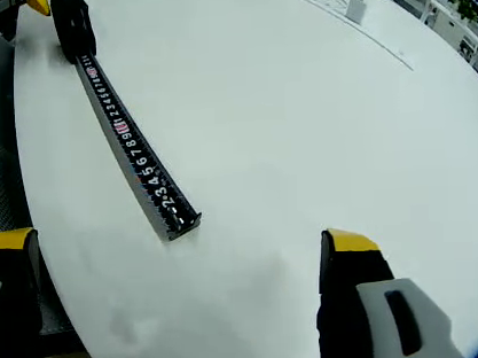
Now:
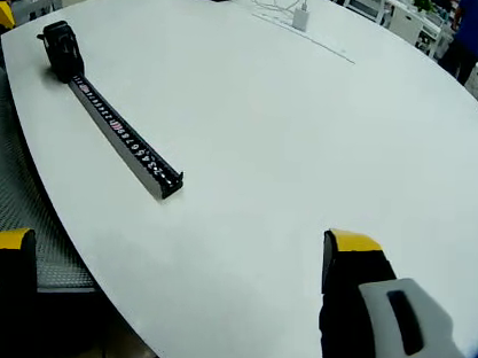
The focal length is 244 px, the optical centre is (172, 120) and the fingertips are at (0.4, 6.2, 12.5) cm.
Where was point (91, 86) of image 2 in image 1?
[99, 70]
